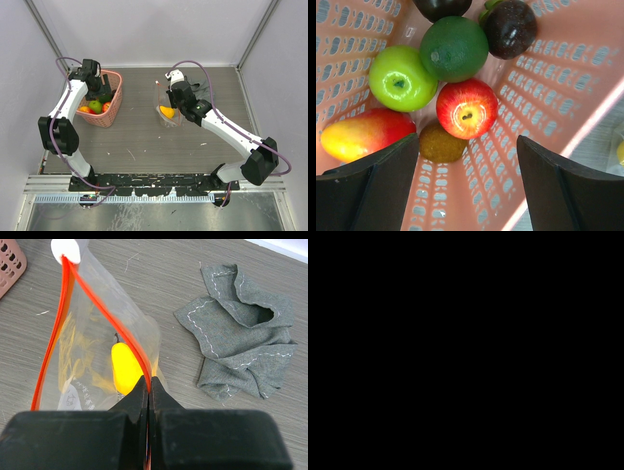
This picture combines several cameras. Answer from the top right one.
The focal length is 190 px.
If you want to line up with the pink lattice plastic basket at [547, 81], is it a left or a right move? My answer: right.
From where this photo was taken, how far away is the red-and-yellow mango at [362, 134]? The red-and-yellow mango at [362, 134] sits about 0.178 m away.
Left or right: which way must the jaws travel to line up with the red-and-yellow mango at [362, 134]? left
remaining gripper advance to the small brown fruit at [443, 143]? Roughly 0.054 m.
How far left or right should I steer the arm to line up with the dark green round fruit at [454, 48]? 0.012 m to the left, roughly.
